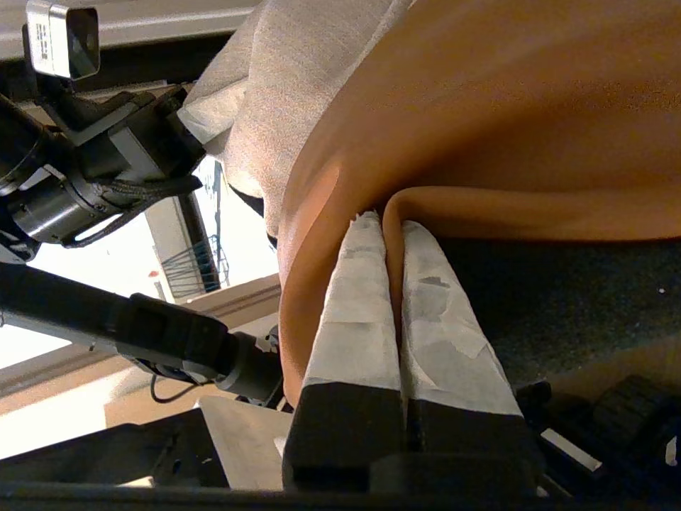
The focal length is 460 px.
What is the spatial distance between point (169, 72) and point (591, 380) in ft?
2.65

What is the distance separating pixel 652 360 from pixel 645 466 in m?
0.14

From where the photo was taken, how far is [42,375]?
1.27 metres

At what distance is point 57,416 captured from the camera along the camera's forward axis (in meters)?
1.36

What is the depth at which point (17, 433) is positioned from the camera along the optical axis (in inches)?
52.21

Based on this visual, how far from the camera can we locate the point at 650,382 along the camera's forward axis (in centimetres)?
60.9

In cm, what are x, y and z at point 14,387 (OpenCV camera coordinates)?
(-89.1, 36.2, 124.5)

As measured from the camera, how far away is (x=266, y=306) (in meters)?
1.48

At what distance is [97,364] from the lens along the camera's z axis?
1.29 meters

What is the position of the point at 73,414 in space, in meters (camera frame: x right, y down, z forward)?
(-0.811, 0.484, 1.382)

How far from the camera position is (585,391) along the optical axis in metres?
0.72

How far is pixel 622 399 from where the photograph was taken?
583 millimetres

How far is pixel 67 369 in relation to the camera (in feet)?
4.23

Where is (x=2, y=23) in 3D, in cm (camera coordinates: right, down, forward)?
(-35.2, -24.1, 47.7)

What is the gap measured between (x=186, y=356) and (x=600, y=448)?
50.5cm
